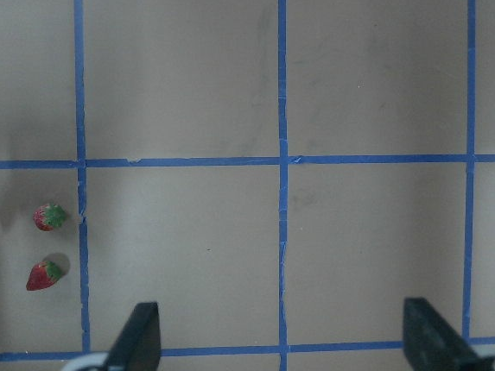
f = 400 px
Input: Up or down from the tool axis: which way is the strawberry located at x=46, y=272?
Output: down
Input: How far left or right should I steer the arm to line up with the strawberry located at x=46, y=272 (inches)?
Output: left: 9.9
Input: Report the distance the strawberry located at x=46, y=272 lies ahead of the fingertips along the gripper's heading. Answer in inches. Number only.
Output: 11.7
